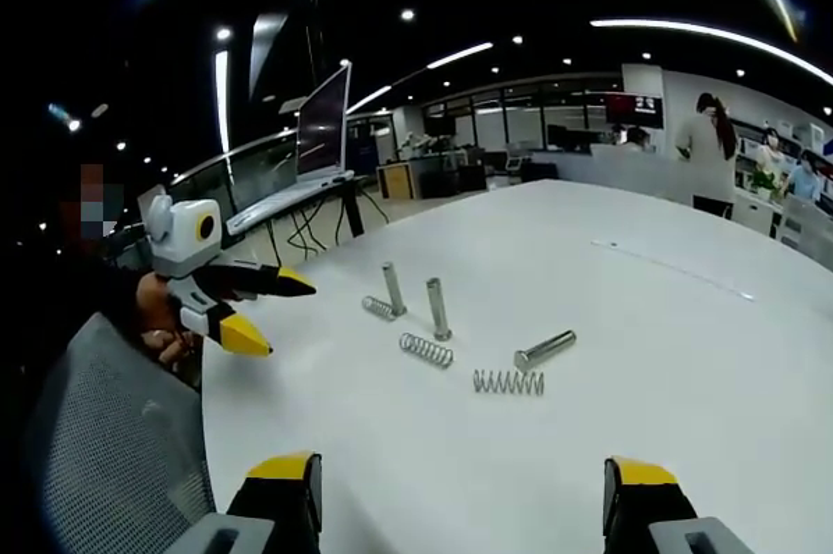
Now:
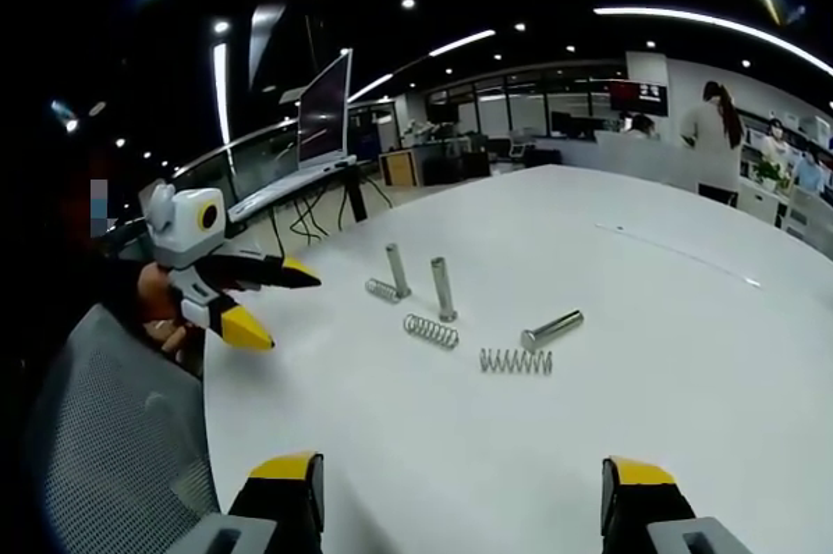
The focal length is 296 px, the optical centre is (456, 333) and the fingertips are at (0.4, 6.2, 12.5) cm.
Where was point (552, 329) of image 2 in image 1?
[545, 349]
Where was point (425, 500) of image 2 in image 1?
[421, 512]
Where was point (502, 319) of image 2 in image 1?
[497, 337]
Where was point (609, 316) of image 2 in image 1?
[603, 333]
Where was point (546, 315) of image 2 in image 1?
[539, 335]
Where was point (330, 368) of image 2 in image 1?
[327, 382]
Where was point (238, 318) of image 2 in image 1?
[237, 324]
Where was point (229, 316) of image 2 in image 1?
[227, 323]
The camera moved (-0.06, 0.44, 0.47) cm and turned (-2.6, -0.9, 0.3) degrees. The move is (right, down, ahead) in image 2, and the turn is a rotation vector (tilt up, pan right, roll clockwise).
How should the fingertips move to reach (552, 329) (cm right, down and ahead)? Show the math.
In image 1: (545, 349)
Lens distortion: small
Corrected for the turn = (545, 349) rotated by (2.6, 0.9, -0.3) degrees = (550, 335)
Disparity in y = 335 - 329 = 6 px, too small to triangulate
Estimated depth ≈ 22.6 cm
Right of the camera ≈ 7.6 cm
Down from the camera ≈ -0.3 cm
Offset = (right, down, depth) - fingertips = (7.6, -0.3, 22.6) - (0.4, 6.2, 12.5) = (7.2, -6.5, 10.1) cm
Between the fingers? no
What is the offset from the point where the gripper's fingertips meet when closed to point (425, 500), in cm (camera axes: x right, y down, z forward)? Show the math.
In image 1: (421, 512)
Lens distortion: too large to triangulate
Estimated depth ≈ 14.3 cm
Right of the camera ≈ -1.7 cm
Down from the camera ≈ 9.2 cm
Offset = (right, down, depth) - fingertips = (-1.7, 9.2, 14.3) - (0.4, 6.2, 12.5) = (-2.1, 3.0, 1.8) cm
Between the fingers? no
